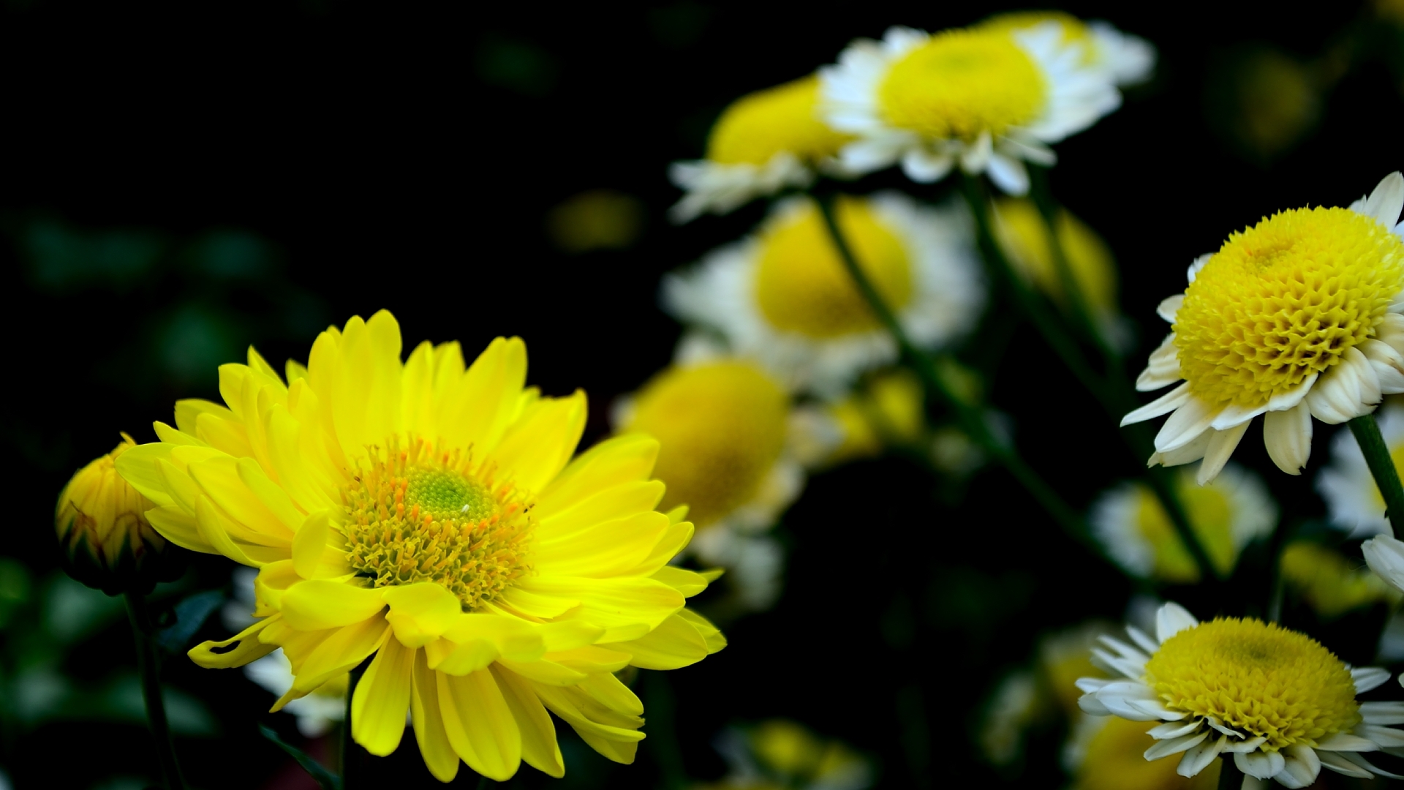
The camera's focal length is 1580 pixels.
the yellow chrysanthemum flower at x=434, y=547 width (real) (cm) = 4.5
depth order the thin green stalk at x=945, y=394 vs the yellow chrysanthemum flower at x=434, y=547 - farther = thin green stalk
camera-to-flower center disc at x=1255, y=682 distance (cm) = 12.1
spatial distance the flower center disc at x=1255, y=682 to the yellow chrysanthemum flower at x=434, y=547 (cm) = 6.6
